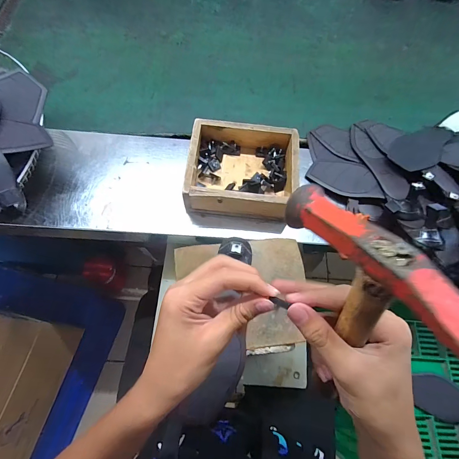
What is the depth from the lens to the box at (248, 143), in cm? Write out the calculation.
Opposite edges: (185, 170), (298, 170)
Physical span parallel to the image plane ≈ 19.4 cm
Span in the image = 298 − 185 = 113 px
Focal length ≈ 280 px
Depth = focal length × physical span / span in the image = 280 × 19.4 / 113 = 48.1 cm
